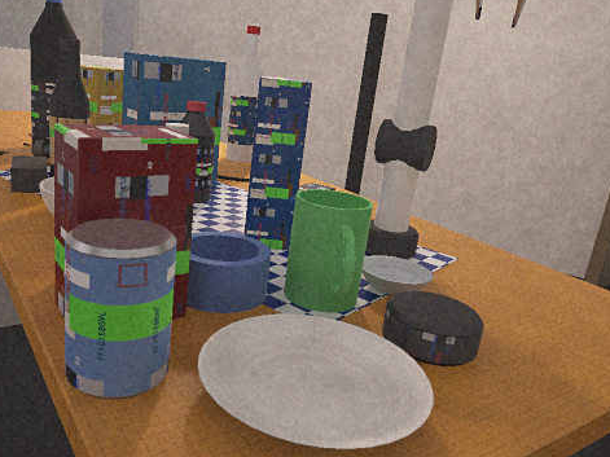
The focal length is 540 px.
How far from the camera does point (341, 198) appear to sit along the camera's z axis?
0.579 m

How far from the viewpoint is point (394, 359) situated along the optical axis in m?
0.436

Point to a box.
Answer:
(276, 159)

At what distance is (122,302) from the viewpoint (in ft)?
1.107

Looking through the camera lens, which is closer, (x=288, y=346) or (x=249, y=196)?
(x=288, y=346)

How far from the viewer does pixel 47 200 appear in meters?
0.633

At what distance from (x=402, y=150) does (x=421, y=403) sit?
37.3 centimetres

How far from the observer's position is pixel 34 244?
60.5 cm

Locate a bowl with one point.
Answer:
[395, 273]

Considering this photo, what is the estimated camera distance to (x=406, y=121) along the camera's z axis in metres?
0.677

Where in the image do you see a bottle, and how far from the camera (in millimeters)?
(244, 101), 1197 millimeters

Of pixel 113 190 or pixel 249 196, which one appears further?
pixel 249 196

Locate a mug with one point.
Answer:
(327, 249)

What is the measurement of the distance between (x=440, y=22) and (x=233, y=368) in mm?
477

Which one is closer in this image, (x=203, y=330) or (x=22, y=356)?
(x=203, y=330)

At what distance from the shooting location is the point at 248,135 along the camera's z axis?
48.07 inches

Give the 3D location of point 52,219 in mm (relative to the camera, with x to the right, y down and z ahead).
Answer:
(-337, -12, 694)

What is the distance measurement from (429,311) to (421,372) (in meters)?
0.086

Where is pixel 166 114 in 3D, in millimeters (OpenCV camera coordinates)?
(-228, -188, 868)

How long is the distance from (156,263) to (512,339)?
366mm

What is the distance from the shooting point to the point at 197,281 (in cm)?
49.7
